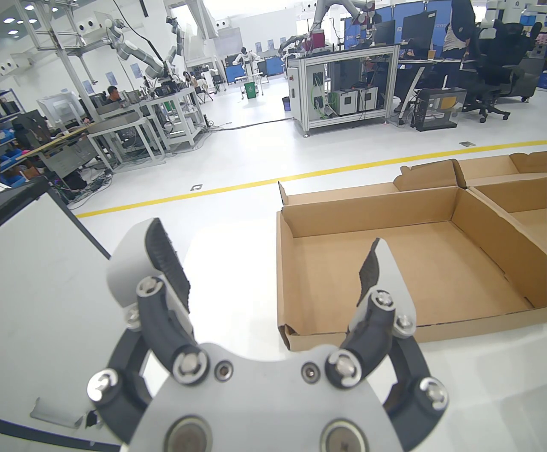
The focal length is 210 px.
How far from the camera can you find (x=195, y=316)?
12.39 inches

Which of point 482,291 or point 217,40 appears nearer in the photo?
point 482,291

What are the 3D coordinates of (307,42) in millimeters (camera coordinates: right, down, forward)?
(540, -2508, 2619)

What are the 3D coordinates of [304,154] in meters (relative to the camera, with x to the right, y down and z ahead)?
(0.460, -0.912, 2.511)

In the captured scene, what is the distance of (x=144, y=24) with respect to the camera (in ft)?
11.640

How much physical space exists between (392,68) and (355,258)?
328.0cm

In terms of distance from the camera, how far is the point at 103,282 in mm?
486

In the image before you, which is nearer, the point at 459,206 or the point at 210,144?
the point at 459,206

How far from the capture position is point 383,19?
8.614 ft

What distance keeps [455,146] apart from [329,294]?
2808 mm

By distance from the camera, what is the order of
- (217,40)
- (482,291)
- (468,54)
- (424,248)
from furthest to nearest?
1. (217,40)
2. (468,54)
3. (424,248)
4. (482,291)

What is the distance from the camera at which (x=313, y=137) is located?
2.851 metres

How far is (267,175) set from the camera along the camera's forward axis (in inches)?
90.41

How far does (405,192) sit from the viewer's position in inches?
13.66

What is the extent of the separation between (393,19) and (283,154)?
250.6cm

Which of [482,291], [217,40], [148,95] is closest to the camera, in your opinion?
[482,291]

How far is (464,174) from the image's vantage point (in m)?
0.506

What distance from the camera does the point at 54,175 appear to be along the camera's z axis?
9.027ft

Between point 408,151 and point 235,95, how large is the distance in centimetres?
527.5

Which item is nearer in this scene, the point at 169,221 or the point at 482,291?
the point at 482,291

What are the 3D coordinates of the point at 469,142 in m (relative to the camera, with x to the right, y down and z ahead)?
(2.222, -0.944, 2.080)

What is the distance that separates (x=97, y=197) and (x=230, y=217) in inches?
88.77

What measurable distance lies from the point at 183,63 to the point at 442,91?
4.496m
